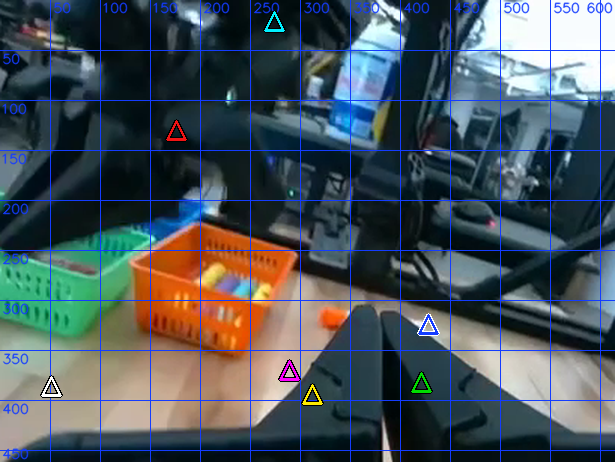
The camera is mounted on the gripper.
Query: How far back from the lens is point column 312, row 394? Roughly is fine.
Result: 66mm
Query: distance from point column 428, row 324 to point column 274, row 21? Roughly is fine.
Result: 393mm
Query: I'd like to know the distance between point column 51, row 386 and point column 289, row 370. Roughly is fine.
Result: 170mm
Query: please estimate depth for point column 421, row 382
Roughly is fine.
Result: 70mm
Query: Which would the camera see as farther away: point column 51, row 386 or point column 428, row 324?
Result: point column 428, row 324
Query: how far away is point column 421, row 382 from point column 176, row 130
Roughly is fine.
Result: 175mm
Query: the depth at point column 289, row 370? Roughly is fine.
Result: 396mm
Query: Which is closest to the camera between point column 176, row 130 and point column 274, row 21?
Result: point column 176, row 130
